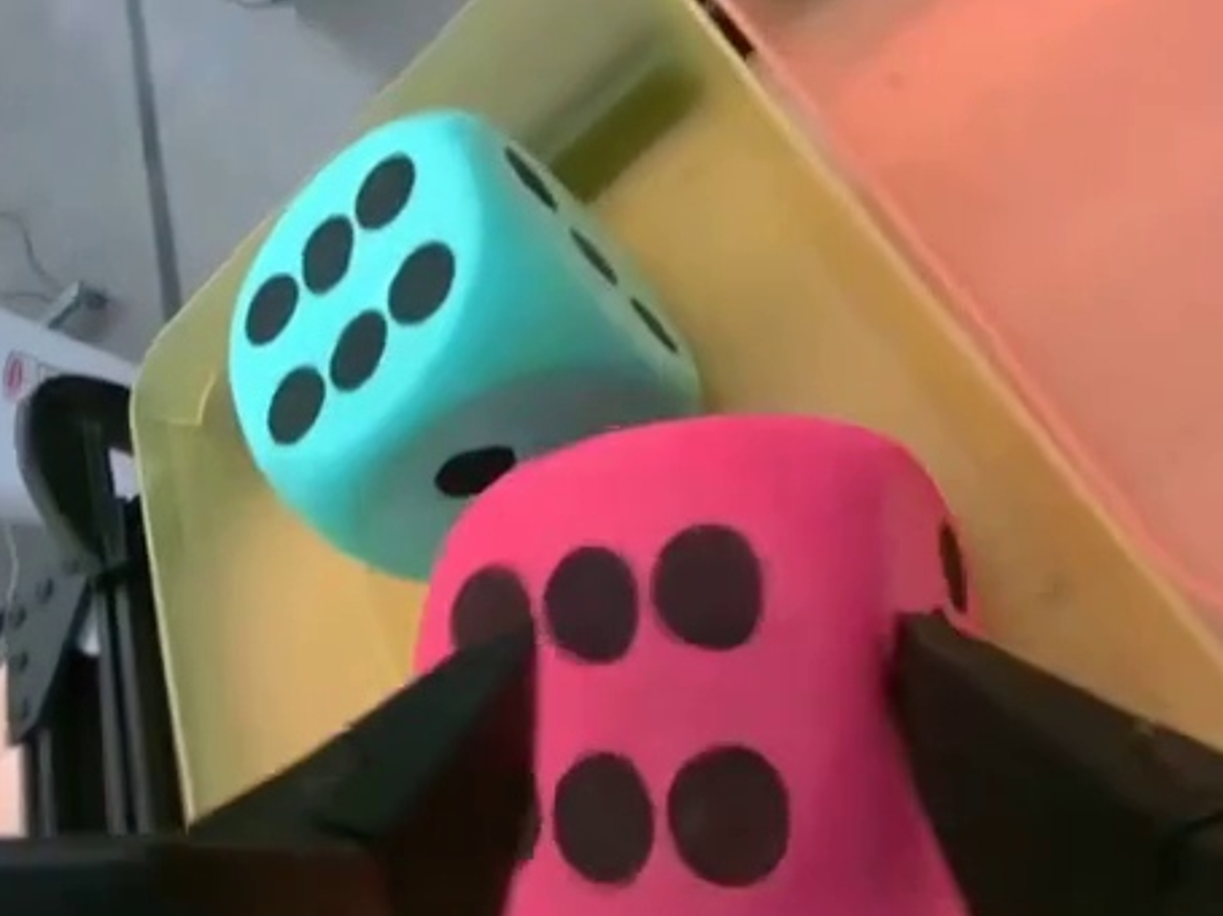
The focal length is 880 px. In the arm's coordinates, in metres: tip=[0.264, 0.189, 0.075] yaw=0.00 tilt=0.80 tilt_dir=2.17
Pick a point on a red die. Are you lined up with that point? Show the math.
Red die: at (707, 550)
Going straight down, the gripper lands at: (715, 645)
Gap right in the image ≈ -0.001 m
Gap up in the image ≈ 0.012 m
Image right, in the arm's axes = (cos(yaw), sin(yaw)) = (cos(0.00), sin(0.00)) = (1.000, 0.000)
Image up, in the arm's axes = (-sin(yaw), cos(yaw)) = (0.000, 1.000)
Move = gap right * image right + gap up * image up = -0.001 * (1.000, 0.000) + 0.012 * (0.000, 1.000) = (-0.001, 0.012) m
Target = tip + move = (0.264, 0.189) + (-0.001, 0.012) = (0.263, 0.201) m
Length of the move = sqrt((-0.001)^2 + 0.012^2) = 0.012 m
Lined up (within 0.02 m)? 0.012 < 0.02, so yes
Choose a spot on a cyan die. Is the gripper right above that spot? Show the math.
Cyan die: at (453, 335)
Going straight down, the gripper lands at: (715, 645)
Gap right in the image ≈ -0.051 m
Gap up in the image ≈ 0.058 m
Image right, in the arm's axes = (cos(yaw), sin(yaw)) = (cos(0.00), sin(0.00)) = (1.000, 0.000)
Image up, in the arm's axes = (-sin(yaw), cos(yaw)) = (0.000, 1.000)
Move = gap right * image right + gap up * image up = -0.051 * (1.000, 0.000) + 0.058 * (0.000, 1.000) = (-0.051, 0.058) m
Target = tip + move = (0.264, 0.189) + (-0.051, 0.058) = (0.213, 0.247) m
Length of the move = sqrt((-0.051)^2 + 0.058^2) = 0.077 m
Lined up (within 0.02 m)? 0.077 >= 0.02, so no
